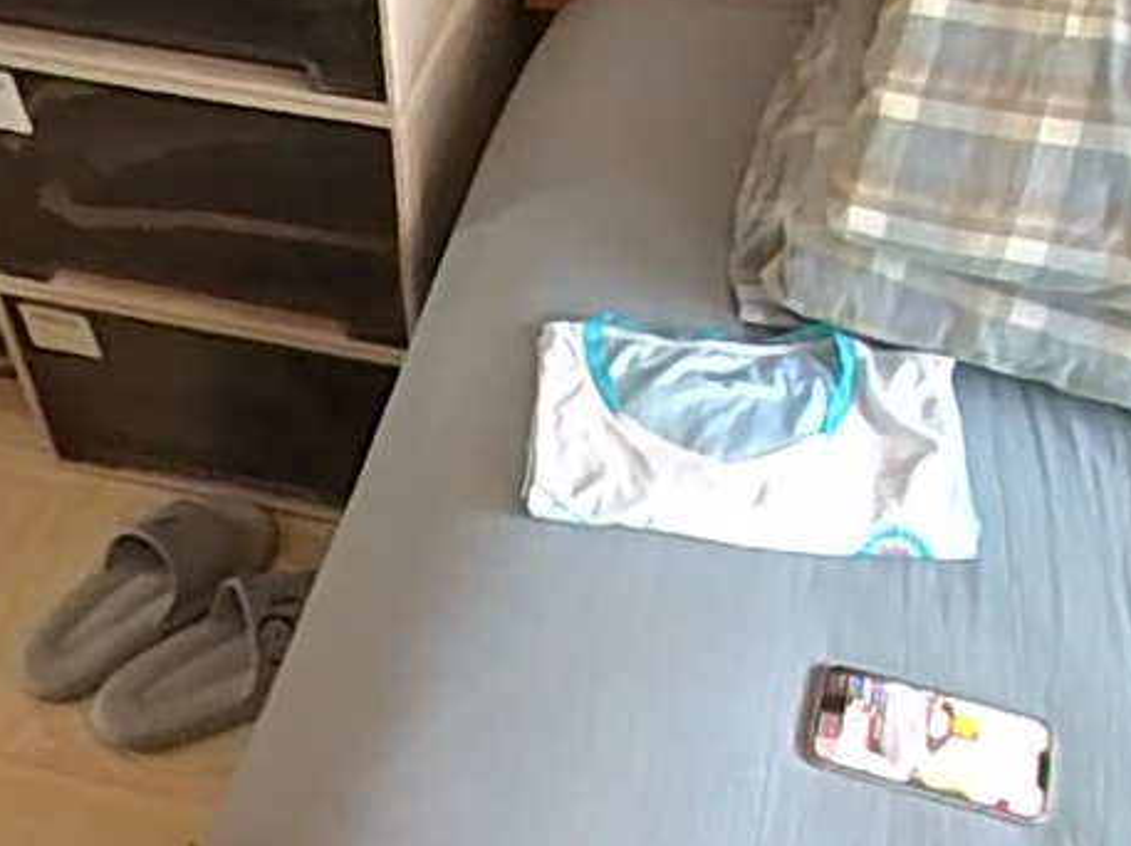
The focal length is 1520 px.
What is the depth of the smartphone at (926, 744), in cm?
92.9
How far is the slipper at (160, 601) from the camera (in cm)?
151.0
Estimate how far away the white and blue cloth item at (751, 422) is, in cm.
105.5
